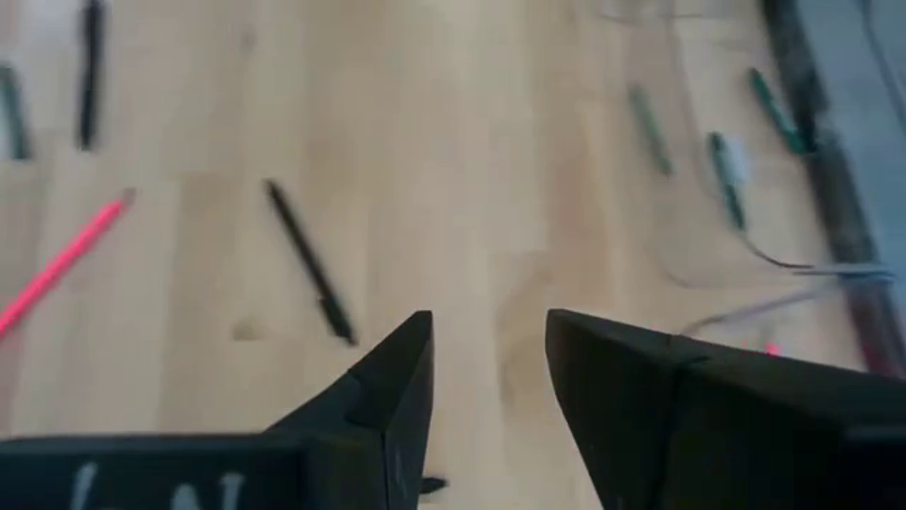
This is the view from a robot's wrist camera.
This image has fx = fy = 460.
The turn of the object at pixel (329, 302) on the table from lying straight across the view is 61 degrees.
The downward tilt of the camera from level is 74 degrees.
